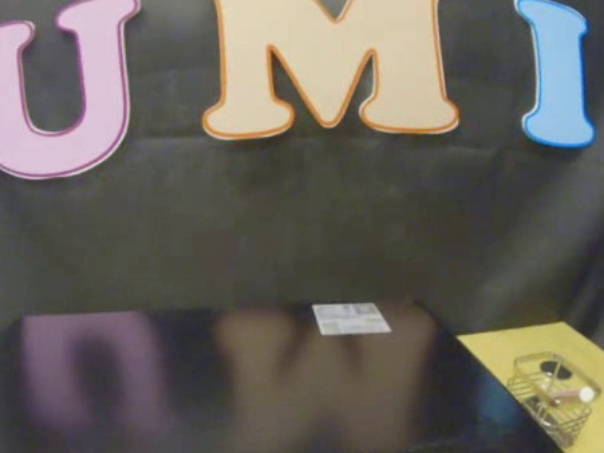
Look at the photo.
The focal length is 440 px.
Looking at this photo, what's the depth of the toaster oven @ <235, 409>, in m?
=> about 0.178 meters
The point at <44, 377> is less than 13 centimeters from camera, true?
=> no
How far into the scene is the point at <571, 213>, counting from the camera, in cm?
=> about 64.9 centimeters
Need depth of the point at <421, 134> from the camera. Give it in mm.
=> about 577 millimeters
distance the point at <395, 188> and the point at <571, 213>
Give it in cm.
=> about 33.4 centimeters
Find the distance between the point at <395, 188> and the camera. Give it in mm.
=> about 594 millimeters
